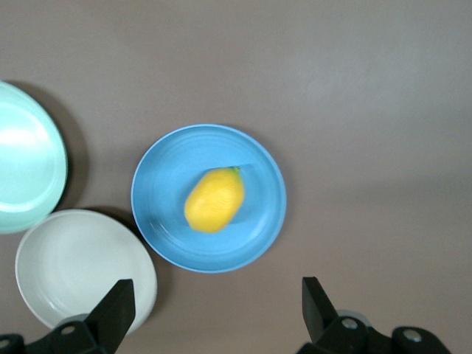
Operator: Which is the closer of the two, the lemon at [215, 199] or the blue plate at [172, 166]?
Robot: That would be the lemon.
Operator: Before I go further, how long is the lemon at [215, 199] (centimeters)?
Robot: 8.6 cm or so.
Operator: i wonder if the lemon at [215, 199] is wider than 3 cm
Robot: Yes
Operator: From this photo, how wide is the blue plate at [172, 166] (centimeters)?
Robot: It's about 18.8 cm across.
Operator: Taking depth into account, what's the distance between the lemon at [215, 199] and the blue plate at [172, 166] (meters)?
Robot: Straight line: 0.090 m.
